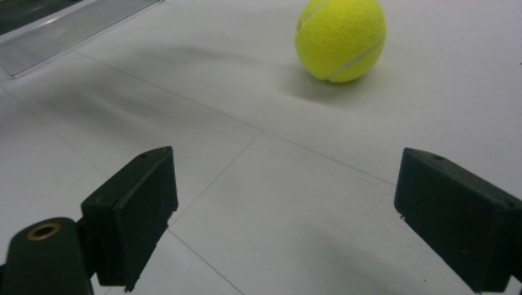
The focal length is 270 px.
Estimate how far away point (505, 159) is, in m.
0.152
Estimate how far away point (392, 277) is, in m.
0.121
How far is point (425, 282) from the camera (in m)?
0.118
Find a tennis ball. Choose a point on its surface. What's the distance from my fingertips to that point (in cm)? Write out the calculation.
Where the fingertips would meet: pixel (281, 162), depth: about 11.2 cm
Tennis ball: pixel (341, 25), depth: about 17.6 cm
Forward = object depth - fingertip depth = 17.6 - 11.2 = 6.4 cm
Right of the fingertips: about 4.5 cm
Down from the fingertips: about -8.7 cm
Total distance = sqrt(forward^2 + right^2 + down^2) = sqrt(6.4^2 + 4.5^2 + (-8.7)^2) = 11.7 cm
